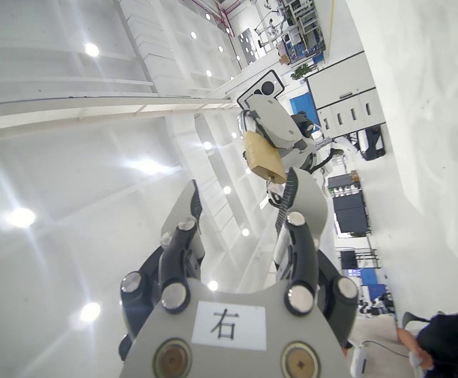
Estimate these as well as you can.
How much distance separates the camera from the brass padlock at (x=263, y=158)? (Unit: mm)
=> 139 millimetres
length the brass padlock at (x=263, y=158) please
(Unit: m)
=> 0.043 metres
